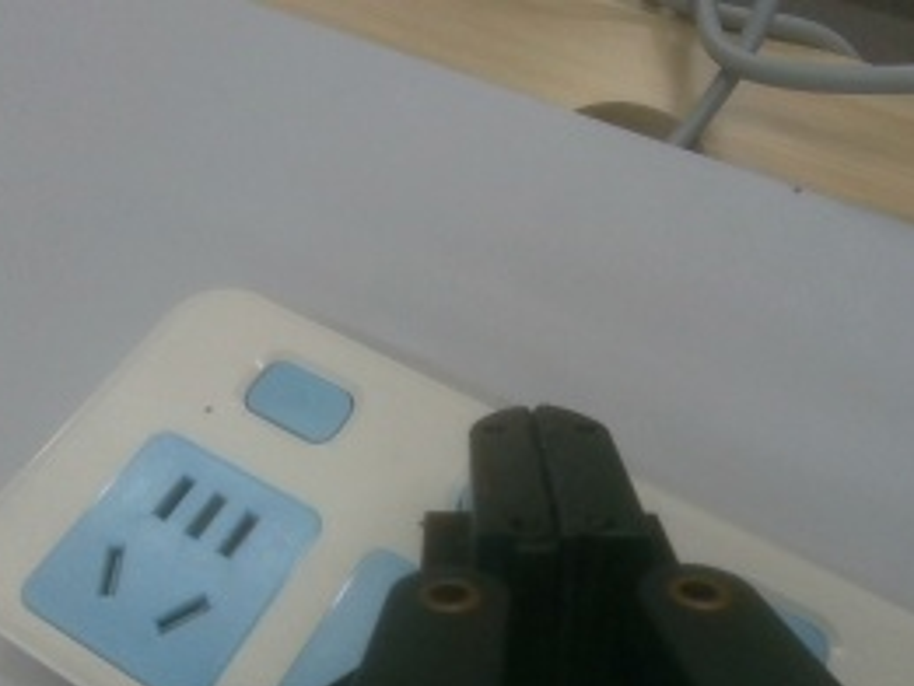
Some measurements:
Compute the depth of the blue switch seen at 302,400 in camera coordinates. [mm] The range from the camera to the blue switch seen at 302,400 is 132 mm.
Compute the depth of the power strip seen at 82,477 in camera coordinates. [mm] The range from the camera to the power strip seen at 82,477 is 123 mm.
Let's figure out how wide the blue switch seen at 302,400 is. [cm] The blue switch seen at 302,400 is roughly 1.1 cm across.
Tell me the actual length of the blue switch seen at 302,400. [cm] At its longest, the blue switch seen at 302,400 measures roughly 1.8 cm.
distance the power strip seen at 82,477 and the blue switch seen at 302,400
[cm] The power strip seen at 82,477 and the blue switch seen at 302,400 sit about 3.8 cm from each other.
